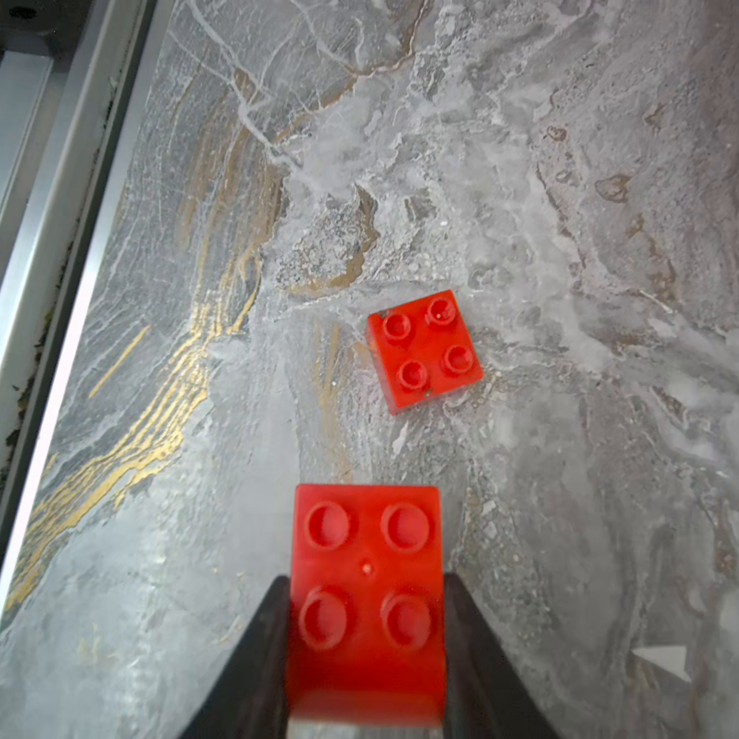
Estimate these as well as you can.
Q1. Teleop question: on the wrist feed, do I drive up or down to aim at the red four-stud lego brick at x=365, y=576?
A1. up

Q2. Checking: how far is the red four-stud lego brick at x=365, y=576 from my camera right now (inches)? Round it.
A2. 3 inches

